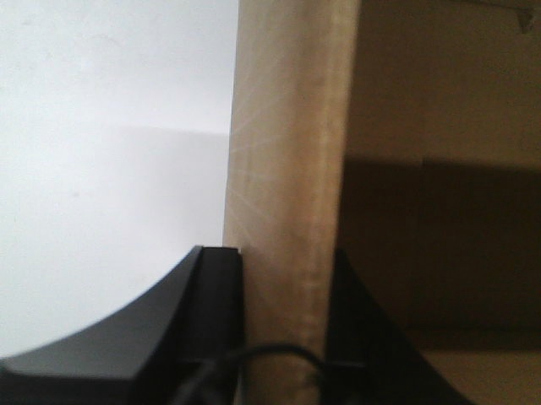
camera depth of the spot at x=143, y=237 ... 0.35 m.
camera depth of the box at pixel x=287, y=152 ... 0.08 m.
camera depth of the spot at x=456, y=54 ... 0.35 m.
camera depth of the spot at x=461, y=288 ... 0.35 m.
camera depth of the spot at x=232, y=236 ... 0.15 m.
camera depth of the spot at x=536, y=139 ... 0.36 m.
